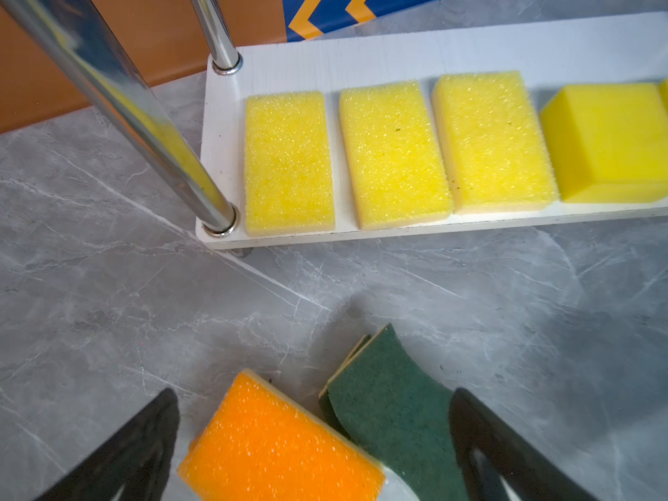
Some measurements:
Prompt: Is the surface at (x=149, y=30) further away from the camera than the surface at (x=322, y=125)? Yes or no?
Response: yes

Prompt: Estimate the distance that separates the surface at (x=2, y=446) and the surface at (x=573, y=456). (Unit: cm)
Response: 48.6

Prompt: What's the range from the camera to the surface at (x=573, y=456), in cm?
Response: 24.8

Prompt: Let me check the distance from the surface at (x=270, y=161) to the surface at (x=322, y=125). (Unit: cm)
Response: 5.2

Prompt: Estimate how far from the lens the surface at (x=2, y=446) is. (Unit: cm)
Response: 22.7

Prompt: What's the camera depth reading for the surface at (x=270, y=161), in cm?
Response: 21.7

Prompt: Is the surface at (x=413, y=223) nearer than 9.1 cm to the camera or not? Yes or no?
Response: no

Prompt: Please tell me the depth of the surface at (x=562, y=124) as seen from the camera. (Unit: cm)
Response: 23.9

